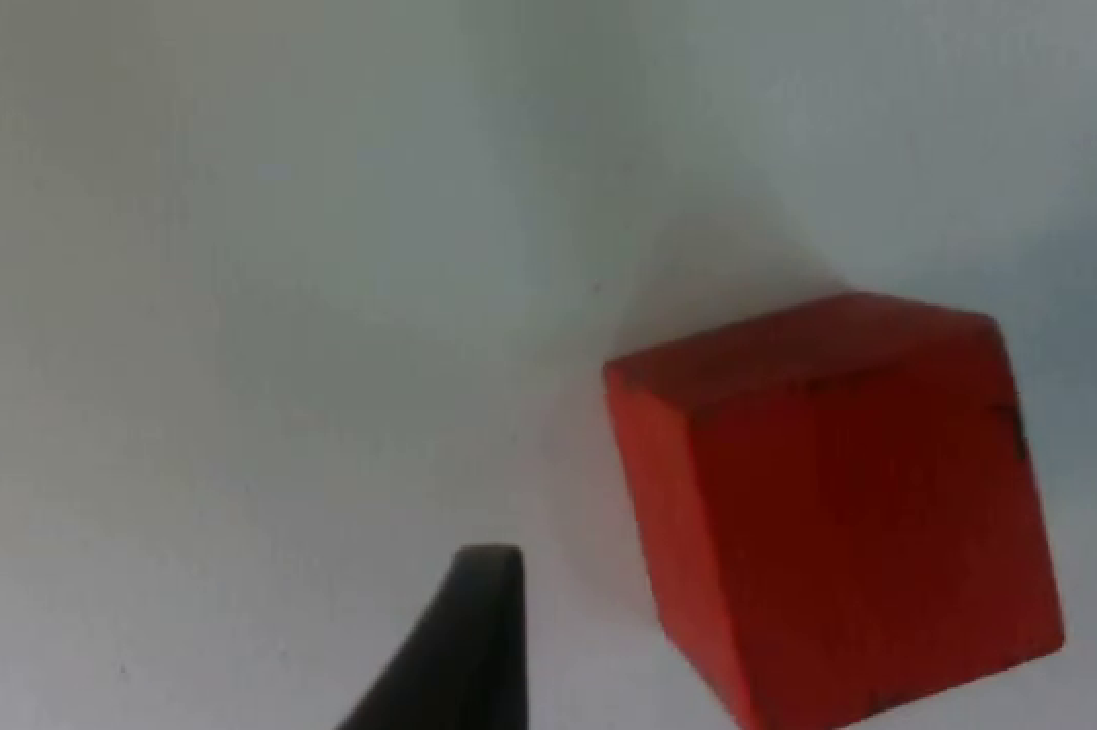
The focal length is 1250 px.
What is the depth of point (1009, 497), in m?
0.178
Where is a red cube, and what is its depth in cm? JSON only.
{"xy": [833, 507], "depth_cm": 17.3}
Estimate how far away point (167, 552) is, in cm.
20.5
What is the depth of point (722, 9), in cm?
21.6
